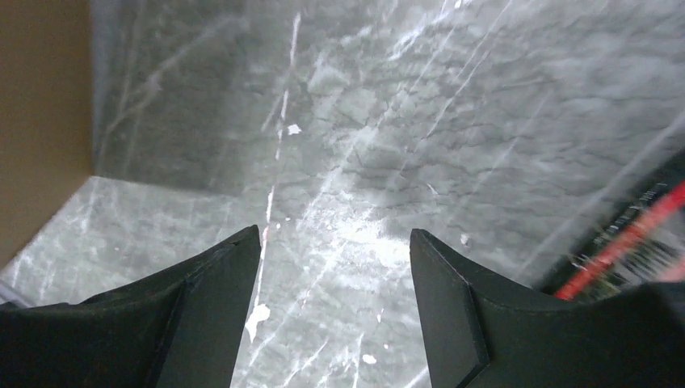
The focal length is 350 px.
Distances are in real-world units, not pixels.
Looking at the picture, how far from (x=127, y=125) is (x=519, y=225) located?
0.28 metres

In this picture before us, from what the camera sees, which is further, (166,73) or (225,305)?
(166,73)

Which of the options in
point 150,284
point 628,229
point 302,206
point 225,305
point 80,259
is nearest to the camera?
point 150,284

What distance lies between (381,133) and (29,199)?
22.9 centimetres

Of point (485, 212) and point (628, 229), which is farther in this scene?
point (485, 212)

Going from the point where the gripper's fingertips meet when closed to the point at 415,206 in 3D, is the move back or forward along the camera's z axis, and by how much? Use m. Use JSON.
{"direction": "forward", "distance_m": 0.031}

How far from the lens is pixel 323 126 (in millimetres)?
196

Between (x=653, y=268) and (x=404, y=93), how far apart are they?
123mm

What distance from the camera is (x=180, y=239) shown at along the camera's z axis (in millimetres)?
261

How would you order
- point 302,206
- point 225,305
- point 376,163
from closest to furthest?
point 225,305 < point 376,163 < point 302,206

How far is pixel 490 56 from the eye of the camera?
0.15m

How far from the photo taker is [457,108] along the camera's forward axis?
16.5 centimetres

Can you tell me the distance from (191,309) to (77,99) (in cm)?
25.6

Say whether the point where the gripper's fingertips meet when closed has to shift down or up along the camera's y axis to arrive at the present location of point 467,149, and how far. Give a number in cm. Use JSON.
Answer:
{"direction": "up", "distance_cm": 3.9}

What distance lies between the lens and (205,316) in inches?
3.74

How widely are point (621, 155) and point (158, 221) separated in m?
0.29

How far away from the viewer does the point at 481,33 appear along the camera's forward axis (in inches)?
6.11

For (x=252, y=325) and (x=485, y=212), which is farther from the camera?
(x=252, y=325)

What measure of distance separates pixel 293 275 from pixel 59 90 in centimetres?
20.2

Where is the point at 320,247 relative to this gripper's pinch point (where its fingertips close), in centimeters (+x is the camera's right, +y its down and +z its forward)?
(-1.1, 1.4, 6.0)

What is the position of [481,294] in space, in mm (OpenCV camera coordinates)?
(29, 22, 76)

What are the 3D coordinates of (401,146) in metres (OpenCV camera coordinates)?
(0.027, -0.023, 0.179)

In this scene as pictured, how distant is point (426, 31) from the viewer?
0.17 m

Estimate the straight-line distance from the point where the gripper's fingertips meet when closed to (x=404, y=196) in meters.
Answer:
0.05

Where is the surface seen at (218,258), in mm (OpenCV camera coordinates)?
(-39, 20, 105)

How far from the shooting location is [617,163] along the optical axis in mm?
142

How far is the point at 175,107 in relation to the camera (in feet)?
0.79
